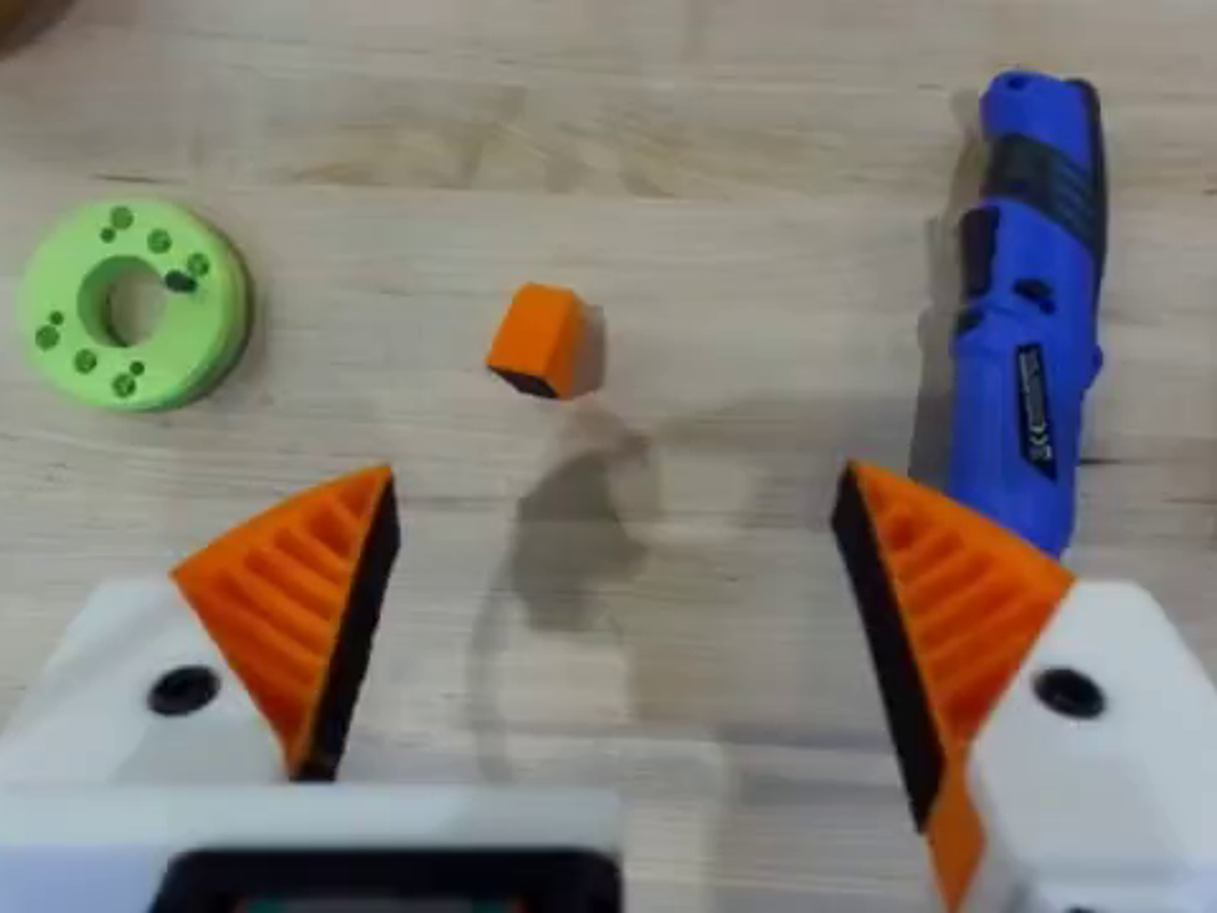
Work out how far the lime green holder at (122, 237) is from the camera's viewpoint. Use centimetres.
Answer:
roughly 37.9 cm
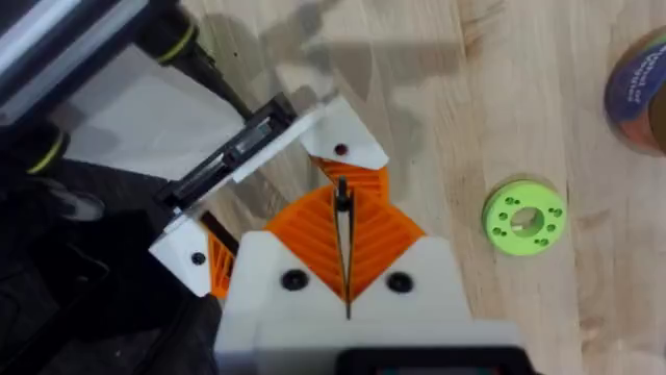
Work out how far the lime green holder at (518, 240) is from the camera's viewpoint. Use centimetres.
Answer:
roughly 43.7 cm
